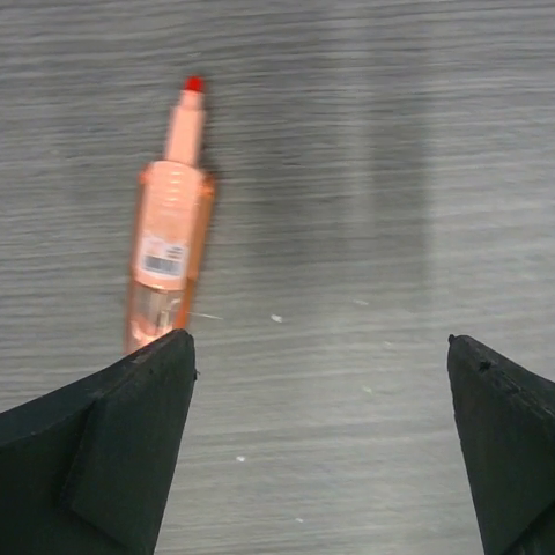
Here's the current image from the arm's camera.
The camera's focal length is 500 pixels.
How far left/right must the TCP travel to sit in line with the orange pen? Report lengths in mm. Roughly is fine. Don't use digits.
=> Left fifty-three millimetres.
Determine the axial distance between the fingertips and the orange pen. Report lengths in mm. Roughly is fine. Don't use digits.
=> Sixty millimetres.
